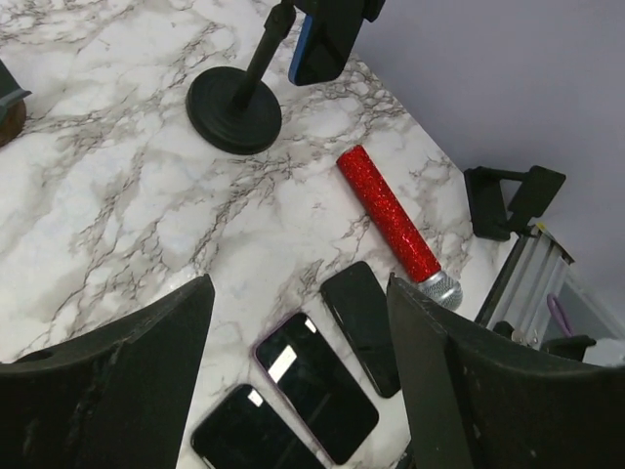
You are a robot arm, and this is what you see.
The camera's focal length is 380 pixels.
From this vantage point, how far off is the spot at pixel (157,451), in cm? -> 9.9 cm
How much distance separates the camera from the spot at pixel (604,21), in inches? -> 16.8 in
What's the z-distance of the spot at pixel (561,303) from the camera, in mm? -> 602 mm
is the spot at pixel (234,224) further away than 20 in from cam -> No
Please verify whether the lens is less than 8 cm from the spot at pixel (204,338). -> No
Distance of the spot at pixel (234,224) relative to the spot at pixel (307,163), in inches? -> 5.0 in
